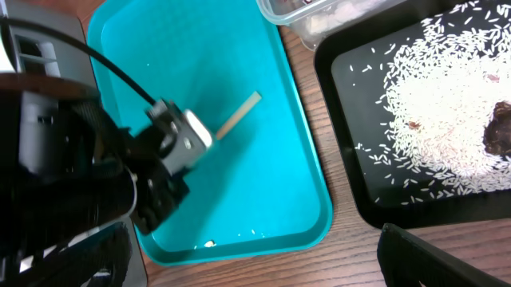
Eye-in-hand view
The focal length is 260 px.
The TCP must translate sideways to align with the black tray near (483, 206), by 20 centimeters right.
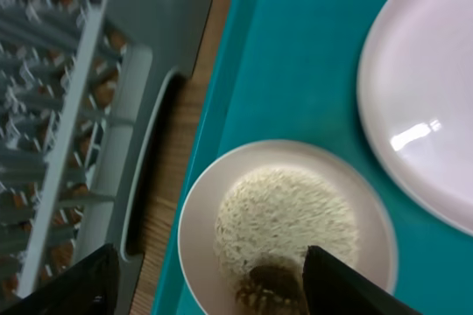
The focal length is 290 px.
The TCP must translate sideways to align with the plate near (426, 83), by 14 centimeters right.
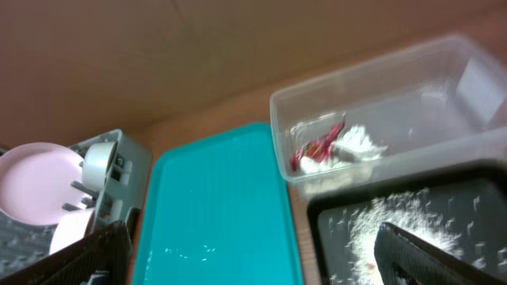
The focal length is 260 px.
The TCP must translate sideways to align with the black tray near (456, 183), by 30 centimeters right.
